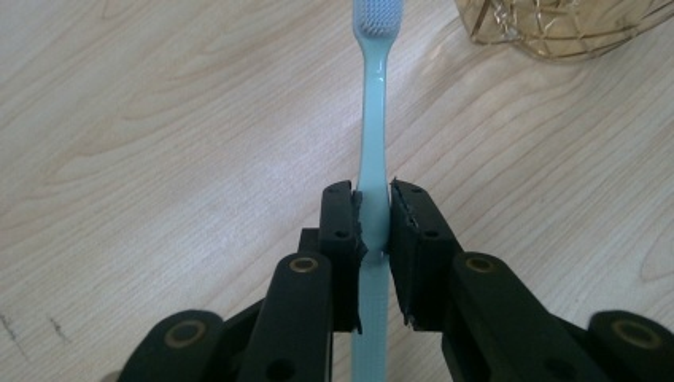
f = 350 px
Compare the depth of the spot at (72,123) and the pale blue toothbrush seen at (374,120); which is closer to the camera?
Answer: The pale blue toothbrush seen at (374,120).
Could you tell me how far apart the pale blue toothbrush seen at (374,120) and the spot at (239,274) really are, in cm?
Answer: 11.2 cm.
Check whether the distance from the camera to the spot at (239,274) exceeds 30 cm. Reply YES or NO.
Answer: NO.
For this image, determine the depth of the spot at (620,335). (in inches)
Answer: 2.2 in.
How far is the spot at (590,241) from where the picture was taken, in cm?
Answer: 16.8 cm.
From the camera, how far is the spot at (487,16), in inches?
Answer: 5.6 in.
